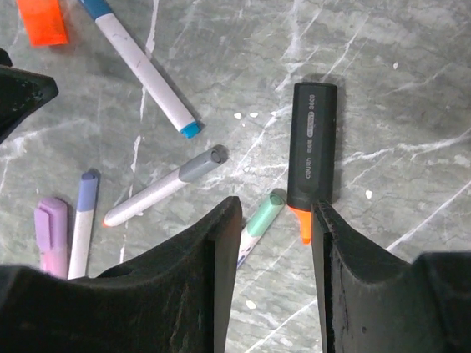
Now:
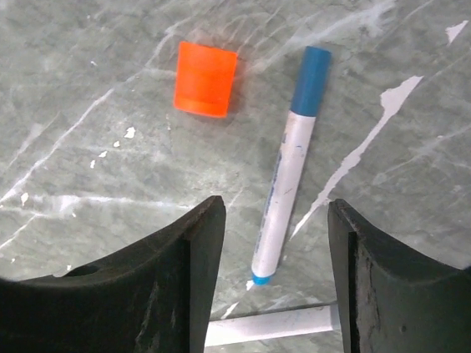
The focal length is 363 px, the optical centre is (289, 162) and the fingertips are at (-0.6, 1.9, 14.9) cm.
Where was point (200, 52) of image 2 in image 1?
[27, 1]
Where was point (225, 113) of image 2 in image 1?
[66, 40]
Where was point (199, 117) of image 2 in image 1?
[54, 49]
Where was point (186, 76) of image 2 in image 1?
[30, 21]
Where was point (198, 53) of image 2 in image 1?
[26, 2]
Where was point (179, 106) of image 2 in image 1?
[37, 44]
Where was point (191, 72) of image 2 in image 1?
[32, 17]
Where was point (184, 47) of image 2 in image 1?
[21, 1]
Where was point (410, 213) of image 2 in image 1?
[201, 71]
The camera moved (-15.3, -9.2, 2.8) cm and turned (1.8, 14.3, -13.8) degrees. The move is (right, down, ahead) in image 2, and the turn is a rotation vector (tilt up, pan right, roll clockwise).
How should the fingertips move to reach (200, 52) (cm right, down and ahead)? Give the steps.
In image 1: (27, 1)
Lens distortion: small
Without the rotation = (27, 1) rotated by (-1.8, -14.3, 13.8) degrees = (-75, -104)
Disparity in x = -75 - 200 = -275 px
Pixels from centre = -75 - 289 = -364 px
Depth = (focal length * move right - pixels from centre * move ahead) / disparity = (363 * (-15.3) - (-364) * 2.8) / (-275) = (-5553.9 - (-1019.2)) / (-275) = -4534.7 / (-275) = 16.5 cm
Right of the camera = (x - centre x) * depth / focal length = (200 - 289) * 16.5 / 363 = -4.0 cm
Down from the camera = (y - centre y) * depth / focal length = (52 - 162) * 16.5 / 363 = -5.0 cm
Offset = (right, down, depth) - fingertips = (-4.0, -5.0, 16.5) - (-0.6, 1.9, 14.9) = (-3.4, -6.9, 1.6) cm
Between the fingers? no
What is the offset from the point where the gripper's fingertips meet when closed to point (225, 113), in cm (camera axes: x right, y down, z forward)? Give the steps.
In image 1: (66, 40)
Lens distortion: small
Without the rotation = (66, 40) rotated by (-1.8, -14.3, 13.8) degrees = (-34, -42)
Disparity in x = -34 - 225 = -259 px
Pixels from centre = -34 - 289 = -323 px
Depth = (focal length * move right - pixels from centre * move ahead) / disparity = (363 * (-15.3) - (-323) * 2.8) / (-259) = (-5553.9 - (-904.4)) / (-259) = -4649.5 / (-259) = 18.0 cm
Right of the camera = (x - centre x) * depth / focal length = (225 - 289) * 18.0 / 363 = -3.2 cm
Down from the camera = (y - centre y) * depth / focal length = (113 - 162) * 18.0 / 363 = -2.4 cm
Offset = (right, down, depth) - fingertips = (-3.2, -2.4, 18.0) - (-0.6, 1.9, 14.9) = (-2.6, -4.3, 3.1) cm
Between the fingers? no
